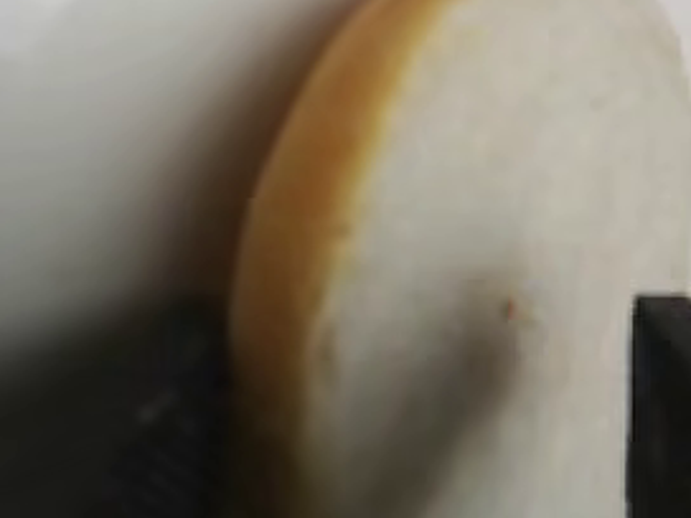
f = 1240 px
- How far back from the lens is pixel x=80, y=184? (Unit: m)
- Roughly 0.119 m.
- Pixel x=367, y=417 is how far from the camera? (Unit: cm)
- Roughly 11.4 cm.
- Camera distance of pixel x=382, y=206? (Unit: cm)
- Roughly 11.1 cm.
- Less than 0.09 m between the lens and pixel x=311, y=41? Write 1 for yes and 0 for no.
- 0
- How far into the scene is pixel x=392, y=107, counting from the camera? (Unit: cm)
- Roughly 11.0 cm.
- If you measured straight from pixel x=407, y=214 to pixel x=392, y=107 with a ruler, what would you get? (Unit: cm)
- Roughly 1.0 cm.
